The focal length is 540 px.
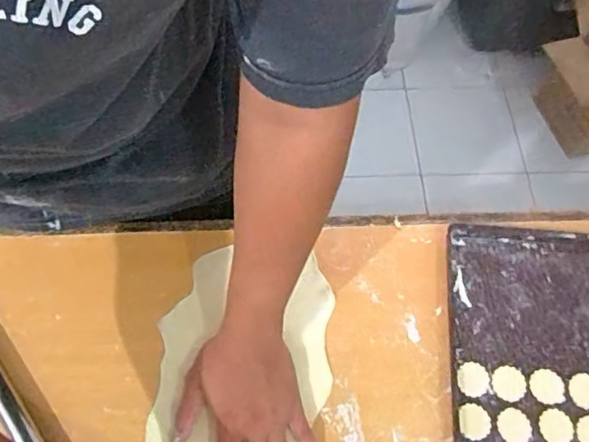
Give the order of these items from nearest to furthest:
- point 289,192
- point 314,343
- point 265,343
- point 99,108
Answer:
1. point 99,108
2. point 289,192
3. point 265,343
4. point 314,343

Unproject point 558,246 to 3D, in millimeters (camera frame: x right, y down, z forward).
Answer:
(300, 29, 619)

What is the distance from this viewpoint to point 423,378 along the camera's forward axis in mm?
554

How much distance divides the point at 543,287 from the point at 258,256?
1.114 ft

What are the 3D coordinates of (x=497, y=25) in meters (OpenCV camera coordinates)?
(0.602, -0.581, 1.630)

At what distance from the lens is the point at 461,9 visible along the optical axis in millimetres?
1695

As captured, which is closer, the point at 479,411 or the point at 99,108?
the point at 99,108

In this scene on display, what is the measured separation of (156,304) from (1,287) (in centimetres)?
17.1

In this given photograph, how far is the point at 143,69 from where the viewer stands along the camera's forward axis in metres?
0.352

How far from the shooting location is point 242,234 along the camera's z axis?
18.15 inches

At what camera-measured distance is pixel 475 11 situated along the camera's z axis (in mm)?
1671

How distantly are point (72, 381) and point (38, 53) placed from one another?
0.381 meters

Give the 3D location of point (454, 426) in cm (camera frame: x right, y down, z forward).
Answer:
(15.7, 20.3, 53.2)

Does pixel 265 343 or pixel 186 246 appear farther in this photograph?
pixel 186 246

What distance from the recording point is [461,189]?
5.685 ft

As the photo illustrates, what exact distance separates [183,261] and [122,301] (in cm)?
7.7

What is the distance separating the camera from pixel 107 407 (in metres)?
0.524

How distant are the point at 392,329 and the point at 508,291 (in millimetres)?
136

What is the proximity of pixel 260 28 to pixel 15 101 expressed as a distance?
5.65 inches

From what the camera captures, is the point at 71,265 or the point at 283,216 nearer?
the point at 283,216

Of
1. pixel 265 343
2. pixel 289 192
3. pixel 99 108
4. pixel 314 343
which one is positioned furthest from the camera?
pixel 314 343

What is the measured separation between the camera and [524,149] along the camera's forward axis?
1616 mm

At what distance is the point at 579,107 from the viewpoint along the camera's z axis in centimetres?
147.8
